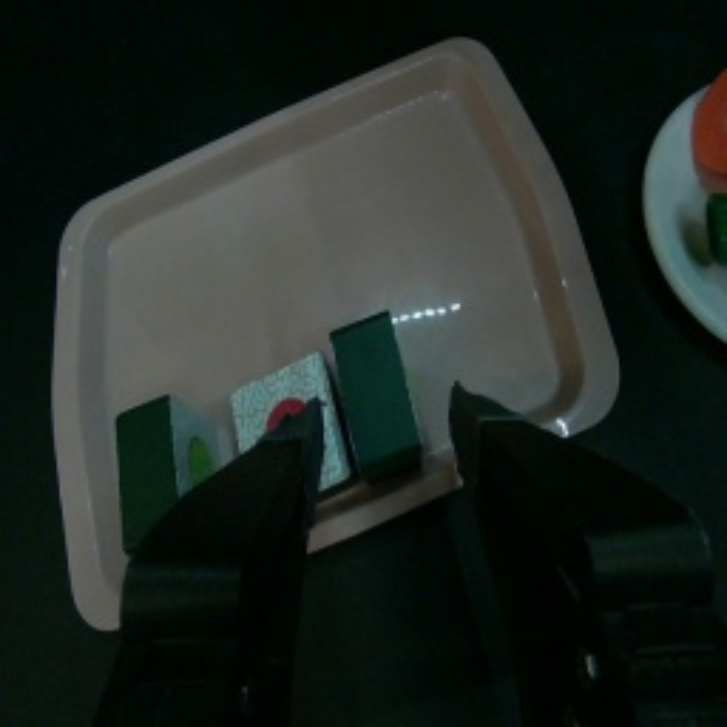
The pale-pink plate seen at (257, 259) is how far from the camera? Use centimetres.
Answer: 21.6 centimetres
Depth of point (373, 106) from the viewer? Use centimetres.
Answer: 23.0 centimetres
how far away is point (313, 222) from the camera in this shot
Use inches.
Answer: 8.6 inches
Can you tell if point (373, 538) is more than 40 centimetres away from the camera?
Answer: no
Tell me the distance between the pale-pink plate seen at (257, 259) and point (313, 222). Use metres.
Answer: 0.031 metres
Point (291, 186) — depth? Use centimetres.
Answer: 22.6 centimetres
